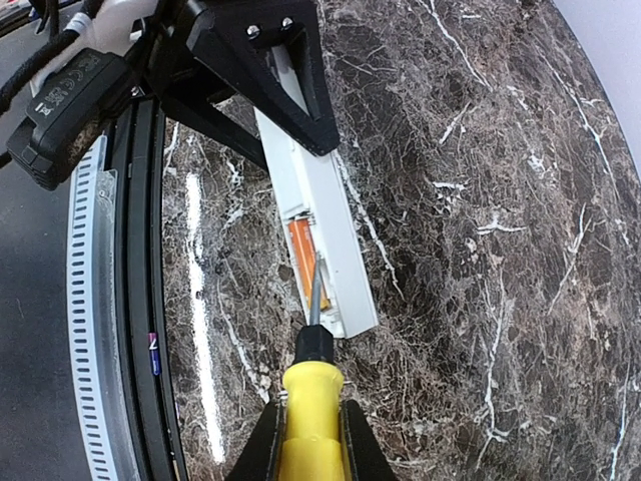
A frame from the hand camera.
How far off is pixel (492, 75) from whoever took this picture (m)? 0.400
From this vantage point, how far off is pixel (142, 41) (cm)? 12.7
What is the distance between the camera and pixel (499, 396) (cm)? 31.2
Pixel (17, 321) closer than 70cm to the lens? yes
